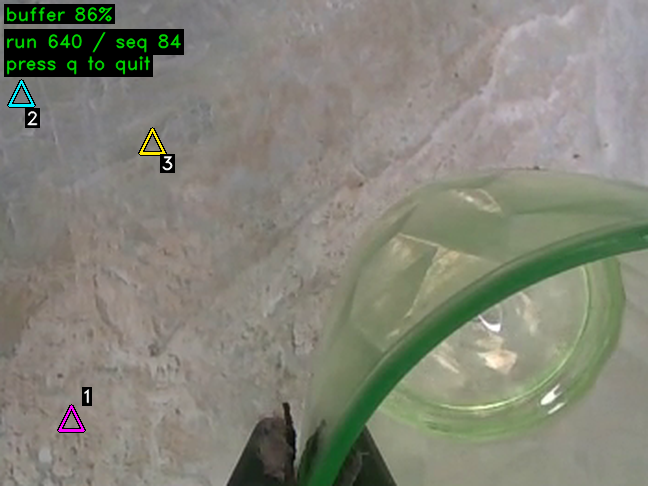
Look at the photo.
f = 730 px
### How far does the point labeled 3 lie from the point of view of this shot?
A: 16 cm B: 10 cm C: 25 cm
A

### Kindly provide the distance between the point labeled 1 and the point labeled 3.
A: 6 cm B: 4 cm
A

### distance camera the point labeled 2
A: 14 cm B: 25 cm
A

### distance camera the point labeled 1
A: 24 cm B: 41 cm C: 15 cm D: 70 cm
C

